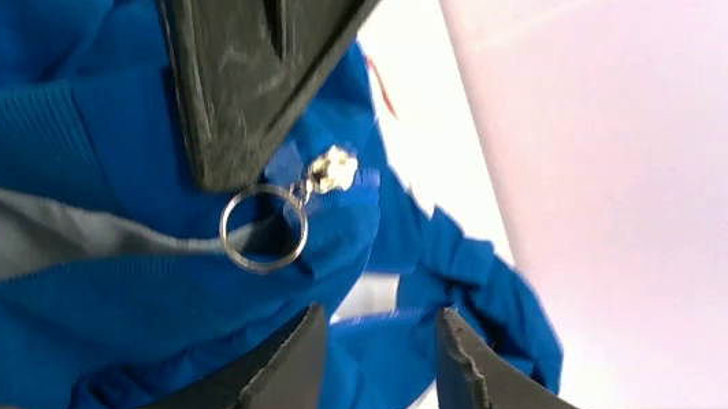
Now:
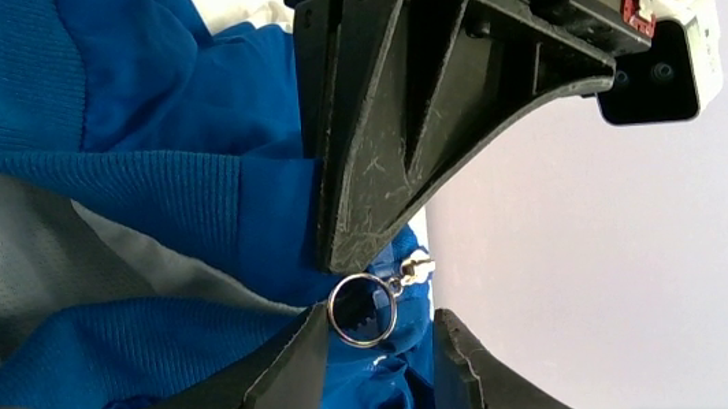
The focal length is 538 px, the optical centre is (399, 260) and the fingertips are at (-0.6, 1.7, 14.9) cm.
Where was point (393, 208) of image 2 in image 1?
[270, 103]
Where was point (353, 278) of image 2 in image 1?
[251, 194]
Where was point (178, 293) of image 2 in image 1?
[109, 253]
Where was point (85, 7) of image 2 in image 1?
out of view
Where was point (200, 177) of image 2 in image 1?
[32, 114]
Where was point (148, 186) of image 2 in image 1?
out of view
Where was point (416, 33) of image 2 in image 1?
out of view
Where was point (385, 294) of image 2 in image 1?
[294, 207]
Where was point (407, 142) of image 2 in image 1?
[269, 20]
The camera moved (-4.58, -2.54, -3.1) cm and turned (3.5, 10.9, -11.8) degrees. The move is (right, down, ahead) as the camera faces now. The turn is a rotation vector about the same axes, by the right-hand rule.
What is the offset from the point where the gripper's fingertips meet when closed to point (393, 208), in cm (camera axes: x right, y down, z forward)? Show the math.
Match in image 1: (270, 103)
Lens distortion: small
Corrected for the turn = (270, 103) rotated by (-3.5, -10.9, 11.8) degrees = (193, 95)
Parallax in x = 193 - 393 = -200 px
Pixels from centre = 193 - 399 = -206 px
Depth = (focal length · move right - pixels from centre · move ahead) / parallax = (538 · (-4.58) - (-206) · (-3.1)) / (-200) = (-2464.04 - 638.6) / (-200) = -3102.64 / (-200) = 15.5 cm
Right of the camera = (x - centre x) · depth / focal length = (393 - 399) · 15.5 / 538 = -0.2 cm
Down from the camera = (y - centre y) · depth / focal length = (208 - 260) · 15.5 / 538 = -1.5 cm
Offset = (right, down, depth) - fingertips = (-0.2, -1.5, 15.5) - (-0.6, 1.7, 14.9) = (0.4, -3.2, 0.6) cm
Between the fingers? no
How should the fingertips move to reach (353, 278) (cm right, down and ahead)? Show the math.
Match in image 1: (251, 194)
Lens distortion: small
Corrected for the turn = (251, 194) rotated by (-3.5, -10.9, 11.8) degrees = (151, 182)
Parallax in x = 151 - 353 = -202 px
Pixels from centre = 151 - 399 = -248 px
Depth = (focal length · move right - pixels from centre · move ahead) / parallax = (538 · (-4.58) - (-248) · (-3.1)) / (-202) = (-2464.04 - 768.8) / (-202) = -3232.84 / (-202) = 16.0 cm
Right of the camera = (x - centre x) · depth / focal length = (353 - 399) · 16.0 / 538 = -1.4 cm
Down from the camera = (y - centre y) · depth / focal length = (278 - 260) · 16.0 / 538 = 0.5 cm
Offset = (right, down, depth) - fingertips = (-1.4, 0.5, 16.0) - (-0.6, 1.7, 14.9) = (-0.8, -1.2, 1.1) cm
Between the fingers? no
